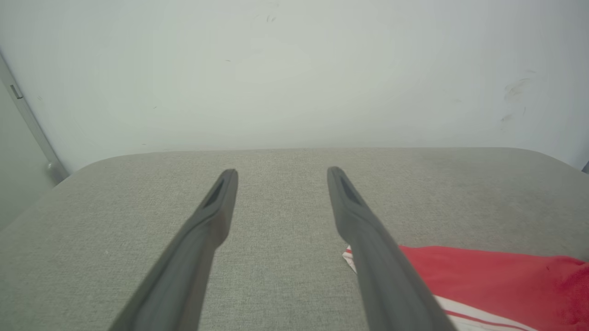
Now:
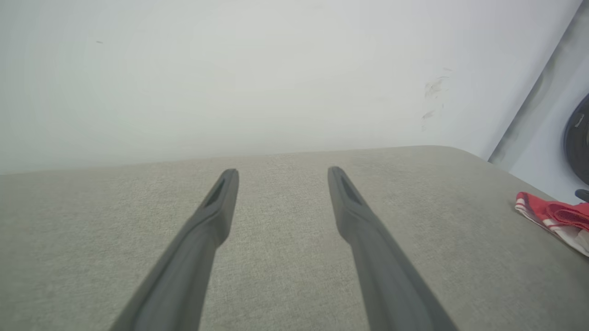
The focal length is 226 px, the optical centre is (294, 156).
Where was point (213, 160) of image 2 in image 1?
[307, 150]
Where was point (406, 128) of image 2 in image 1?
[482, 130]
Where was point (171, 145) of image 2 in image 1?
[268, 139]
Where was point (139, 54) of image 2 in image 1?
[254, 69]
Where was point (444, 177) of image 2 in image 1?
[516, 175]
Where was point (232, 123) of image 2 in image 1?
[315, 123]
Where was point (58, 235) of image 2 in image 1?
hidden
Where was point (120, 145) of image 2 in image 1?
[233, 137]
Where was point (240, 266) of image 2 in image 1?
hidden
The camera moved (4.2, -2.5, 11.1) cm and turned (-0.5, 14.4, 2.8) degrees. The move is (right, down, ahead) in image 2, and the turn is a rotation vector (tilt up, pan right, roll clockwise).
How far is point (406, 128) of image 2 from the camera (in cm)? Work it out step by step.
In image 1: (482, 130)
Lens distortion: small
With the camera's turn undone = (482, 130) rotated by (0.5, -14.4, -2.8) degrees = (400, 125)
Shift in x = 400 - 406 = -6 px, too small to triangulate
Depth by eye ≈ 73.3 cm
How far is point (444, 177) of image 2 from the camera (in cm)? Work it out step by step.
In image 1: (516, 175)
Lens distortion: too large to triangulate
Depth by eye ≈ 40.3 cm
